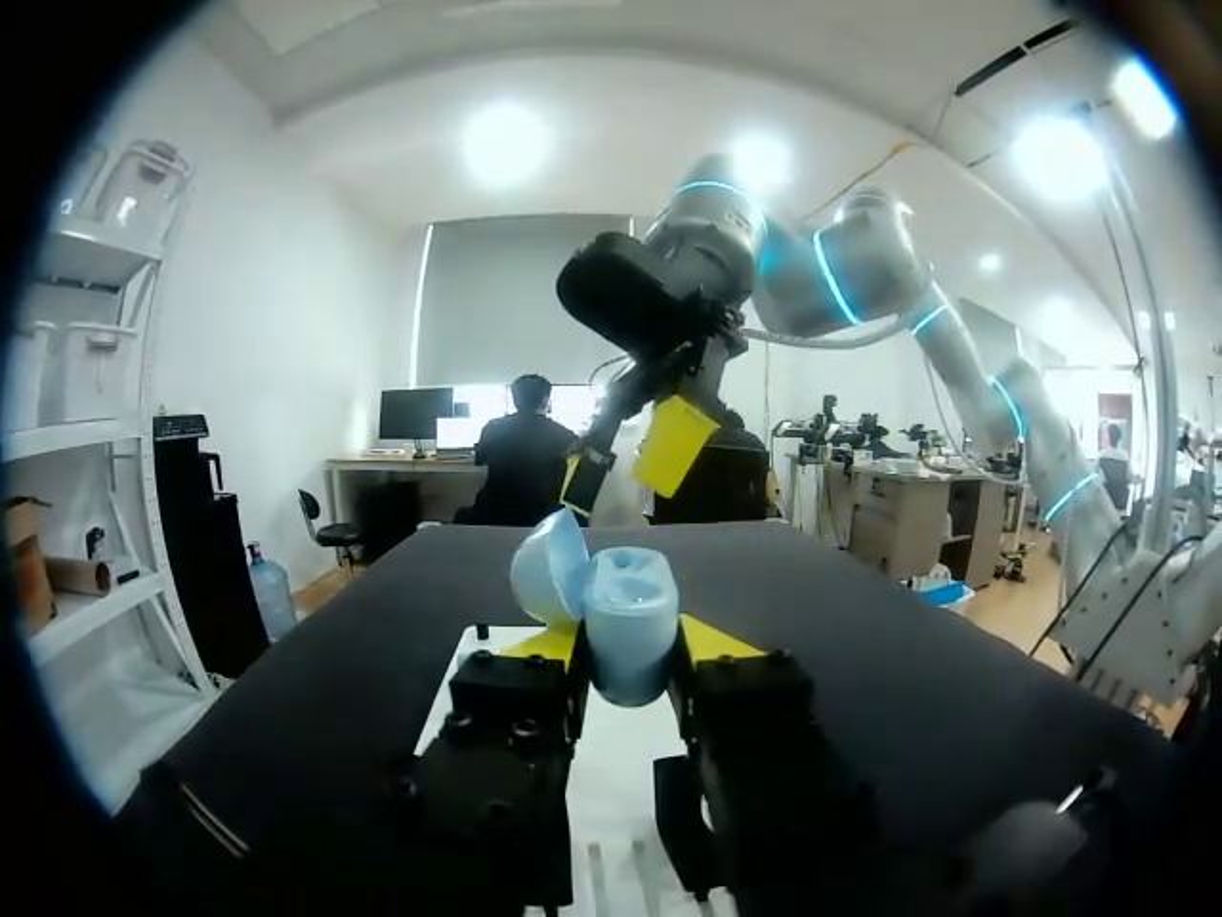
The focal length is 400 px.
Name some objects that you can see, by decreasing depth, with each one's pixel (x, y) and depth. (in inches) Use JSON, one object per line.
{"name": "gray window blind", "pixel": [491, 308], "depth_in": 99.3}
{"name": "computer monitor", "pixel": [476, 402], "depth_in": 98.0}
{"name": "computer monitor", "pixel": [573, 405], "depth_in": 98.0}
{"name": "computer monitor", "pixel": [403, 413], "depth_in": 90.3}
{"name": "computer monitor", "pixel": [459, 432], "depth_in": 86.3}
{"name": "wooden desk", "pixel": [338, 467], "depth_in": 73.2}
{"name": "black office chair", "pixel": [342, 537], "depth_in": 59.4}

